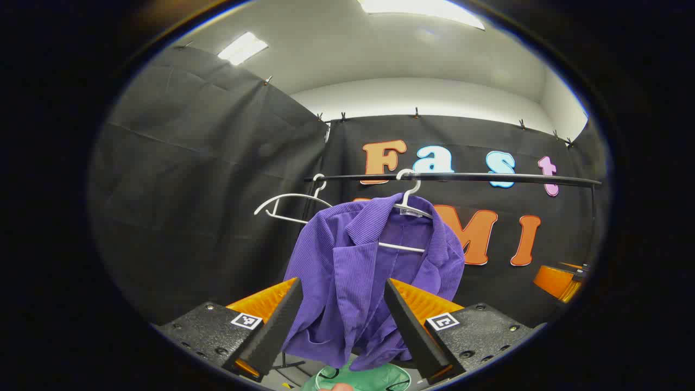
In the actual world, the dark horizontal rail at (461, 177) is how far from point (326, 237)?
I'd say 31.4 cm.
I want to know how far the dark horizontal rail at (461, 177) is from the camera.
Roughly 30.1 cm.
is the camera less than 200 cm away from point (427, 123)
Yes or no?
yes
